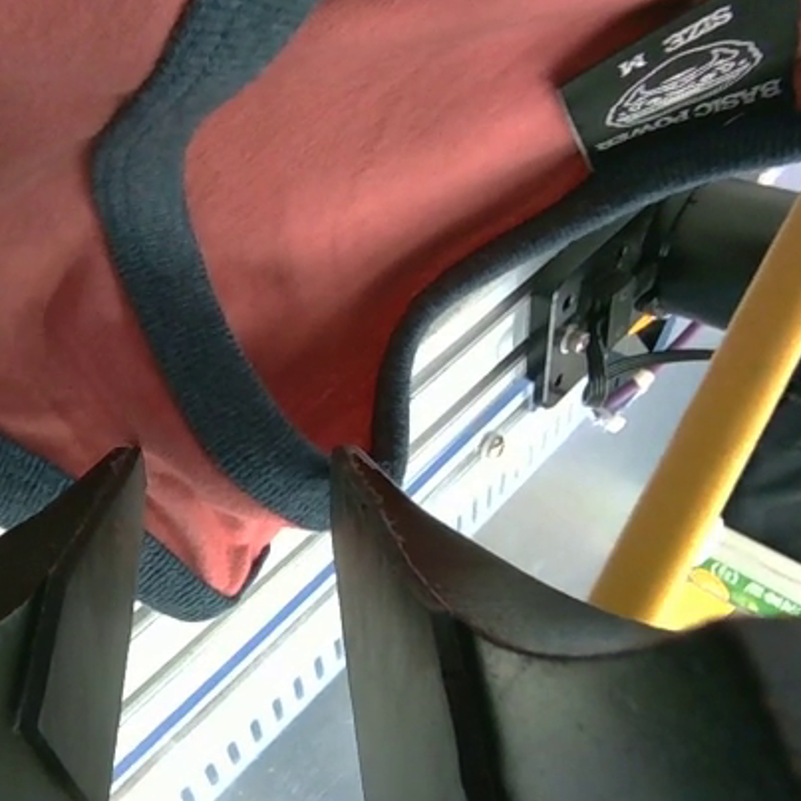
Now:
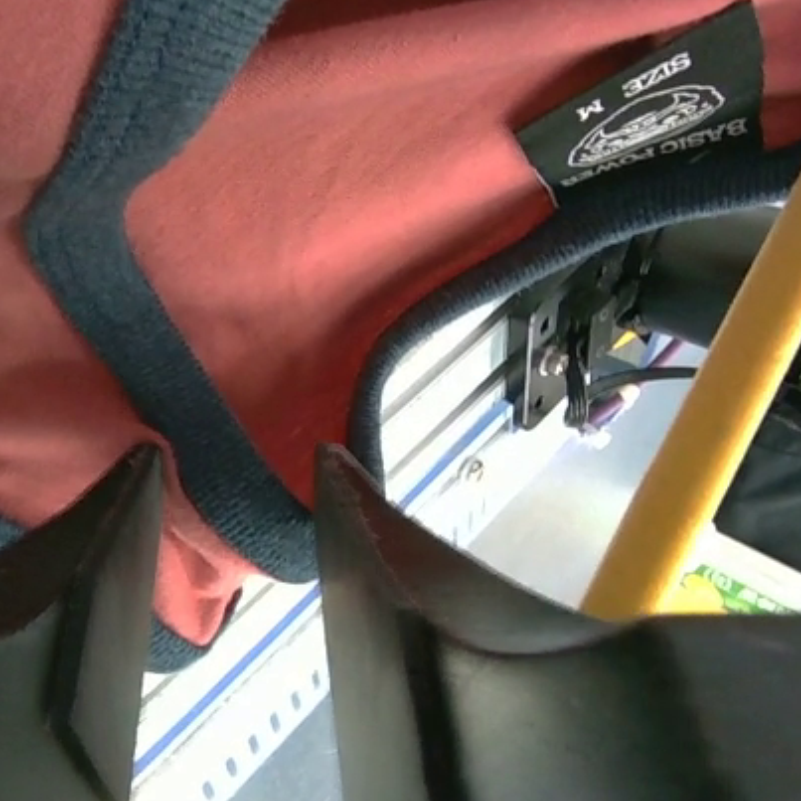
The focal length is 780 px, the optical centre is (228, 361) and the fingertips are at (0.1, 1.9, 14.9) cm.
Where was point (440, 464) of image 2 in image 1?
[461, 438]
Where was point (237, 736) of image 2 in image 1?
[263, 698]
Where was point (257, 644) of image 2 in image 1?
[285, 607]
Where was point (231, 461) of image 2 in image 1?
[262, 432]
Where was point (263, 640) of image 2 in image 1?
[290, 604]
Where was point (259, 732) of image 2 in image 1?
[283, 696]
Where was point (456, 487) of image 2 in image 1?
[476, 462]
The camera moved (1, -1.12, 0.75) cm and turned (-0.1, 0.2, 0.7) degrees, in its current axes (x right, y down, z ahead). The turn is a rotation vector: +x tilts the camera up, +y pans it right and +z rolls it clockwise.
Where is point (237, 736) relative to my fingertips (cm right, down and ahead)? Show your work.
In image 1: (263, 698)
Lens distortion: small
With the camera's turn undone = (263, 698) rotated by (0.1, -0.2, -0.7) degrees = (264, 696)
Shift in y = 696 - 736 = -40 px
Pixels from centre = 696 - 361 = 335 px
Depth = (focal length * move down - pixels from centre * move ahead) / shift = (780 * (-1.12) - 335 * 0.75) / (-40) = (-873.6 - 251.25) / (-40) = -1124.85 / (-40) = 28.1 cm
Right of the camera = (x - centre x) * depth / focal length = (237 - 228) * 28.1 / 780 = 0.3 cm
Down from the camera = (y - centre y) * depth / focal length = (736 - 361) * 28.1 / 780 = 13.5 cm
From the fingertips = (right, down, depth) - fingertips = (0.3, 13.5, 28.1) - (0.1, 1.9, 14.9) = (0.2, 11.6, 13.2) cm
Would closing now pinch that exact spot? no
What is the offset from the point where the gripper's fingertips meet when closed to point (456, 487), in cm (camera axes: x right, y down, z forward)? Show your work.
In image 1: (476, 462)
Lens distortion: small
With the camera's turn undone = (476, 462) rotated by (0.1, -0.2, -0.7) degrees = (474, 457)
Shift in y = 457 - 487 = -30 px
Pixels from centre = 457 - 361 = 96 px
Depth = (focal length * move down - pixels from centre * move ahead) / shift = (780 * (-1.12) - 96 * 0.75) / (-30) = (-873.6 - 72) / (-30) = -945.6 / (-30) = 31.5 cm
Right of the camera = (x - centre x) * depth / focal length = (456 - 228) * 31.5 / 780 = 9.2 cm
Down from the camera = (y - centre y) * depth / focal length = (487 - 361) * 31.5 / 780 = 5.1 cm
From the fingertips = (right, down, depth) - fingertips = (9.2, 5.1, 31.5) - (0.1, 1.9, 14.9) = (9.1, 3.2, 16.6) cm
Would closing now pinch that exact spot? no
